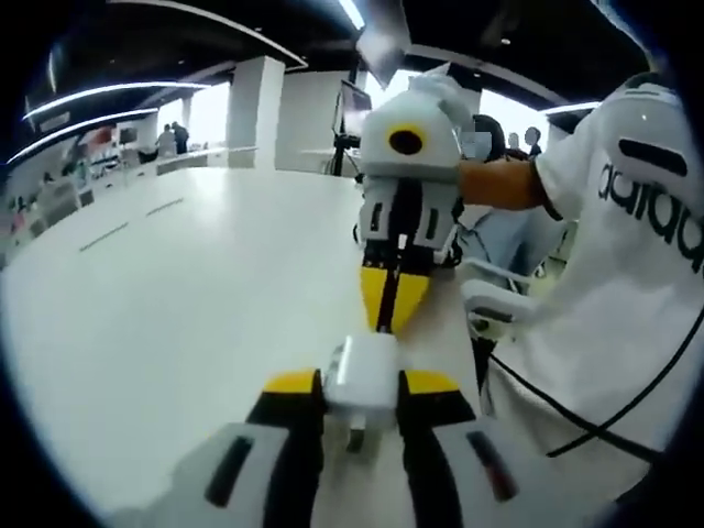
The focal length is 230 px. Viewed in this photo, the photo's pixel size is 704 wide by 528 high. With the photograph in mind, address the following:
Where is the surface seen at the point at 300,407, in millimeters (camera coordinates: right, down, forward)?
(-21, 55, 73)

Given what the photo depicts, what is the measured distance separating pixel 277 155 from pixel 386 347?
570.2 centimetres

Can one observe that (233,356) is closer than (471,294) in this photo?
Yes

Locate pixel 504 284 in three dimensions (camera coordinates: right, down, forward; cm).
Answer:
(62.5, 9.1, 83.3)

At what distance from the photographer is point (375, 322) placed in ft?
0.523

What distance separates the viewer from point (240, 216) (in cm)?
35.2

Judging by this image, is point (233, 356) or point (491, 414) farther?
point (491, 414)

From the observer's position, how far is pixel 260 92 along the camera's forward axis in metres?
3.152

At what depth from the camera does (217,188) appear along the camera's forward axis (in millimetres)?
517

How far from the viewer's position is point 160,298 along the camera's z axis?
0.520 ft

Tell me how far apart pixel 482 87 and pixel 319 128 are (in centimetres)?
364.7

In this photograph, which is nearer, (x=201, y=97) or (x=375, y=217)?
(x=375, y=217)

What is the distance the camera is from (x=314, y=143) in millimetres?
4605

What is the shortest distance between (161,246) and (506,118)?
209.84 inches

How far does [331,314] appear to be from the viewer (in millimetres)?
187

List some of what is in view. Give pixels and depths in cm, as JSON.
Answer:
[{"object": "white adapter", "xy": [363, 372], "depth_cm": 9.7}, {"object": "white bench", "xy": [165, 319], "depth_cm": 14.1}]

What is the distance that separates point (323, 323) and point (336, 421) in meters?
0.081

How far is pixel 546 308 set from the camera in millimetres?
235
